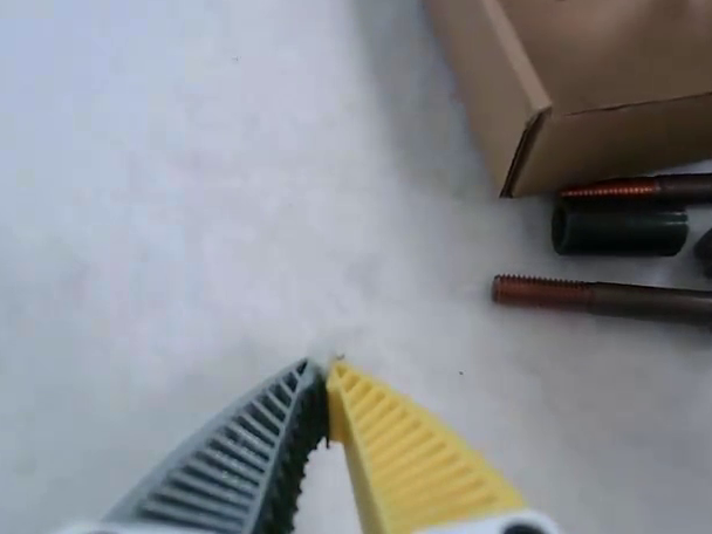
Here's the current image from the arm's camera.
[request] Can you measure the bolt at x=611, y=299 to the black sleeve at x=620, y=230 (centimeters)? Return JSON.
[reply] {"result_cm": 2.1}
[request] If I drew a straight line from the spot at x=553, y=205 to the spot at x=357, y=452, how long would it be (centimeters)? Return JSON.
[reply] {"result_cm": 11.6}
[request] For my depth test, please say which of the spot at x=659, y=478 and the spot at x=553, y=205 is the farther object. Return JSON.
[reply] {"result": "spot at x=553, y=205"}
[request] The black sleeve at x=620, y=230 is how far from the camera (centimeters)? Return JSON.
[reply] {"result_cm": 15.9}
[request] distance the spot at x=185, y=492 and the spot at x=670, y=82
(Unit: centimeters) Return JSON.
[reply] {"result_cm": 20.7}
